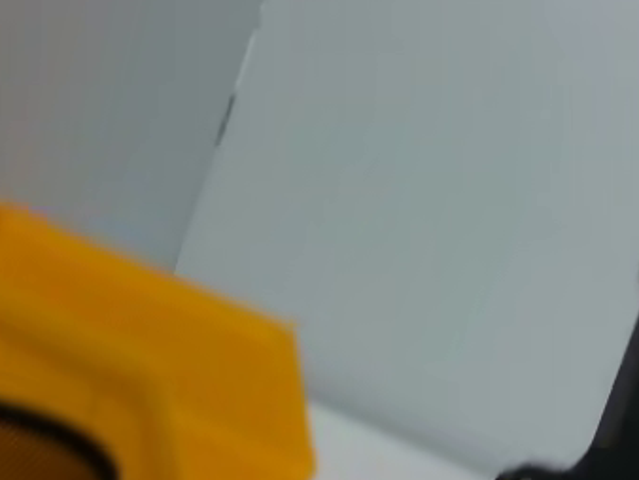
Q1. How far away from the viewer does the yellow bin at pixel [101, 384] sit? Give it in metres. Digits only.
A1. 0.454

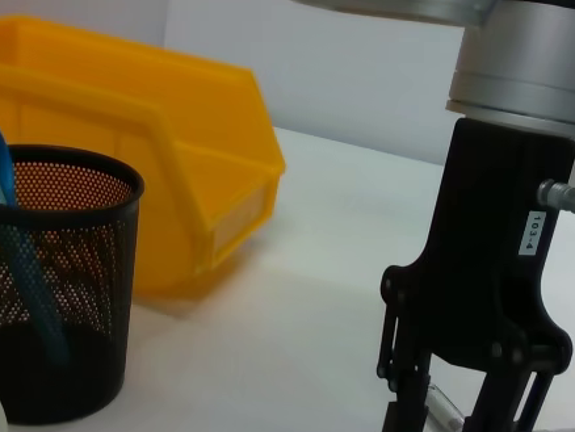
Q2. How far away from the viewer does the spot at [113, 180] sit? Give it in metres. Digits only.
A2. 0.382

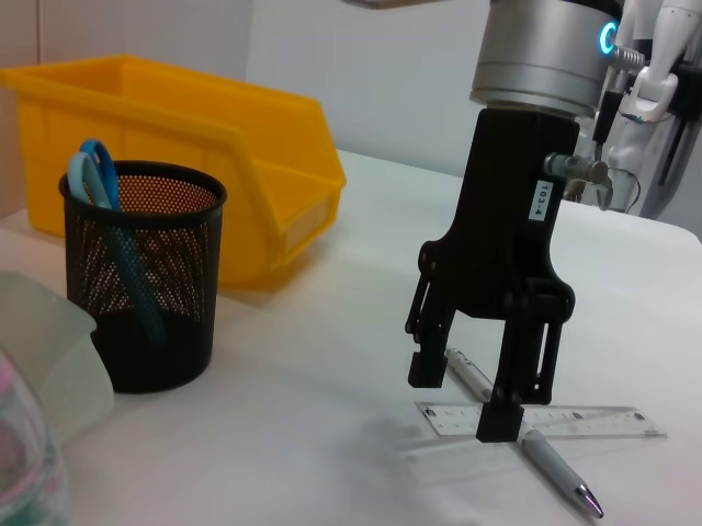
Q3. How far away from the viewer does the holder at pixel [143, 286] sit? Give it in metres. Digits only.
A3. 0.333

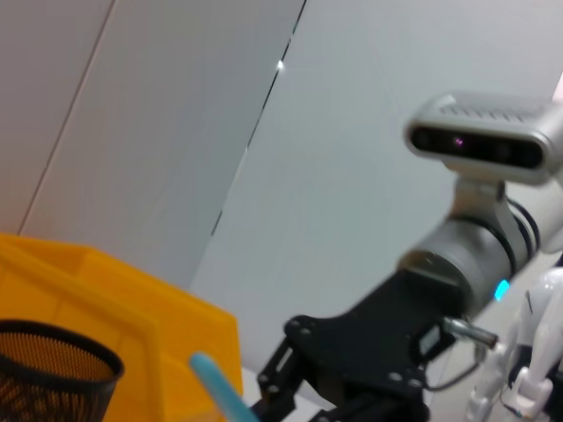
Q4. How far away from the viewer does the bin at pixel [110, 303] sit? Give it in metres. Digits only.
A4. 0.426

